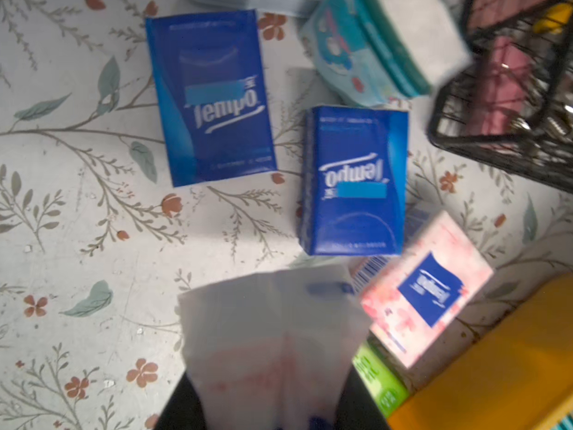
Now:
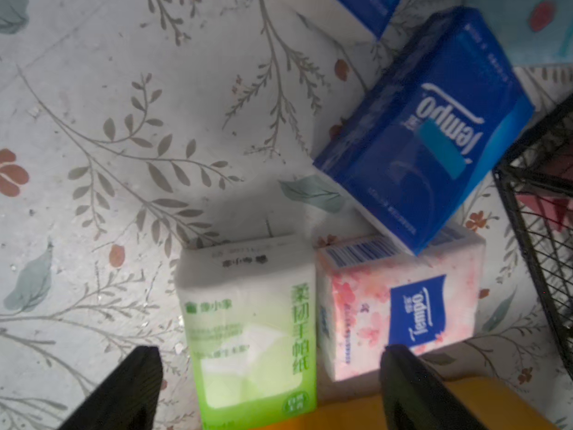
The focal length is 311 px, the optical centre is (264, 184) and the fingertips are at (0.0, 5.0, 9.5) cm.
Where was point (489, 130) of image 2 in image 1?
[383, 154]
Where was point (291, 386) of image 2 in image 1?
[377, 391]
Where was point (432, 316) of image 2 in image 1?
[443, 282]
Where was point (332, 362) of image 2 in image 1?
[397, 357]
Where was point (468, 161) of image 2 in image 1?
[386, 181]
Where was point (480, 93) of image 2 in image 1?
[360, 141]
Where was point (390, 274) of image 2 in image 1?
[390, 278]
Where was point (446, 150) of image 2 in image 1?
[364, 187]
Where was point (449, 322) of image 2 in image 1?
[462, 276]
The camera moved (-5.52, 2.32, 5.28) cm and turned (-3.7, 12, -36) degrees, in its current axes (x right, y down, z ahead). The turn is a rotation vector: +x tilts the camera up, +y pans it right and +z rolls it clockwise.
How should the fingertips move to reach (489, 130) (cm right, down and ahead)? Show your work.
In image 1: (383, 154)
Lens distortion: small
Corrected for the turn = (383, 154) rotated by (3.7, -12, 36) degrees = (318, 190)
Parallax in x = 318 - 489 = -171 px
Pixels from centre = 318 - 264 = 54 px
Depth = (focal length · move right - pixels from centre · move ahead) / parallax = (311 · (-5.52) - 54 · 5.28) / (-171) = (-1716.72 - 285.12) / (-171) = -2001.84 / (-171) = 11.7 cm
Right of the camera = (x - centre x) · depth / focal length = (489 - 264) · 11.7 / 311 = 8.5 cm
Down from the camera = (y - centre y) · depth / focal length = (130 - 184) · 11.7 / 311 = -2.0 cm
From the fingertips = (right, down, depth) - fingertips = (8.5, -2.0, 11.7) - (0.0, 5.0, 9.5) = (8.5, -7.0, 2.2) cm
Would the fingertips close on that exact spot? no
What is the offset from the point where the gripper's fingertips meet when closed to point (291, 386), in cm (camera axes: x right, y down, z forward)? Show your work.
In image 1: (377, 391)
Lens distortion: small, but non-square pixels can throw off triangulation
Depth ≈ 12.7 cm
Right of the camera ≈ 1.1 cm
Down from the camera ≈ 7.7 cm
From the fingertips = (right, down, depth) - fingertips = (1.1, 7.7, 12.7) - (0.0, 5.0, 9.5) = (1.1, 2.7, 3.2) cm
Would the fingertips close on that exact spot? no
